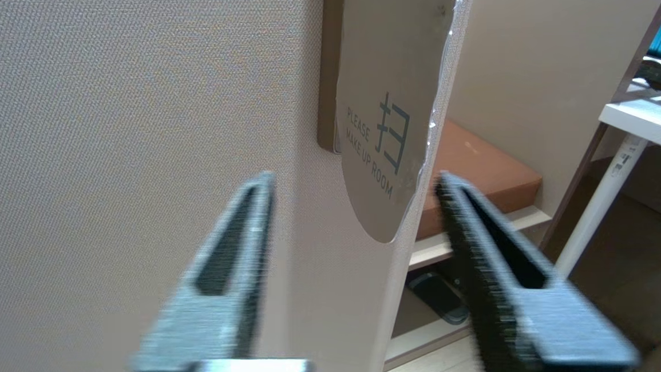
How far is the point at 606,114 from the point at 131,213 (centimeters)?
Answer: Somewhere around 86.2 cm.
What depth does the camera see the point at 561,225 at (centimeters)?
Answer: That's 96.4 cm.
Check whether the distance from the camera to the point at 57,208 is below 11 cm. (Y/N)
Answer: N
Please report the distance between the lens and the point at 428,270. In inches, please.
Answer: Looks like 44.3 in.
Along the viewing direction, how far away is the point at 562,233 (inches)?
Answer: Depth: 38.3 in.
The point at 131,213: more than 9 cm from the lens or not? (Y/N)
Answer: Y
